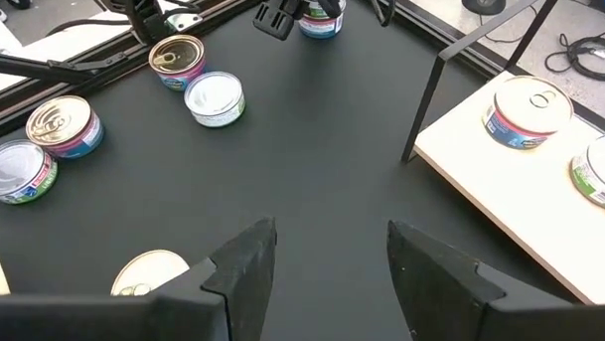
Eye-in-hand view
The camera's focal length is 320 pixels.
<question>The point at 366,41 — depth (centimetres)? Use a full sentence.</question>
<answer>The estimated depth of the point at 366,41 from the camera is 57.0 centimetres.</answer>
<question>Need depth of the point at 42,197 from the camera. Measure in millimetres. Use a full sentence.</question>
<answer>From the viewpoint of this photo, the point at 42,197 is 443 millimetres away.</answer>
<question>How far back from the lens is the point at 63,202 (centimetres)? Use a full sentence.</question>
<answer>The camera is separated from the point at 63,202 by 43.7 centimetres.</answer>
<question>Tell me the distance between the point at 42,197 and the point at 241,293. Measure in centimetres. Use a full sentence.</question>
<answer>From the point at 42,197 to the point at 241,293 it is 51.4 centimetres.</answer>
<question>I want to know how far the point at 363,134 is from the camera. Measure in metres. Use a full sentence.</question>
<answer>The camera is separated from the point at 363,134 by 0.473 metres.</answer>
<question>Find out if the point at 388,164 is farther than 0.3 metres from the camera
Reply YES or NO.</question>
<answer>YES</answer>
